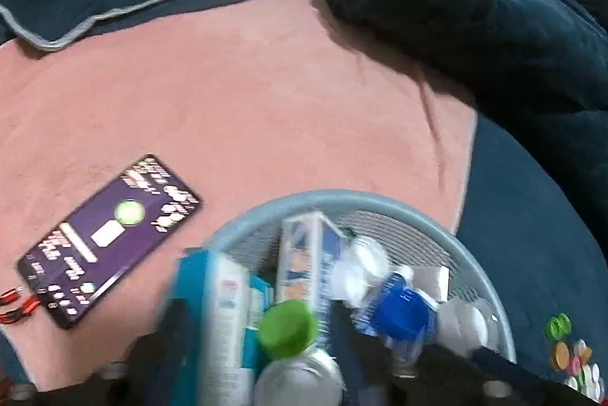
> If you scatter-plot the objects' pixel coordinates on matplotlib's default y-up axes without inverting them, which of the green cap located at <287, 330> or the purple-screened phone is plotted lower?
the purple-screened phone
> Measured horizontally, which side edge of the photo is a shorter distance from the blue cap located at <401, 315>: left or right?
right
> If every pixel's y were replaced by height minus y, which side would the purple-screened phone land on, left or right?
left
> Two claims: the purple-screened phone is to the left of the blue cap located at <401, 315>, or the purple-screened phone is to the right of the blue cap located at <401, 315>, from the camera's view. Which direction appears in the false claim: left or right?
right
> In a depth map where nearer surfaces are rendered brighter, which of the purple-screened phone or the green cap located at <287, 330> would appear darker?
the purple-screened phone
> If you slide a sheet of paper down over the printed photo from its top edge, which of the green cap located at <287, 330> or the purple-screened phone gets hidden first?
the purple-screened phone
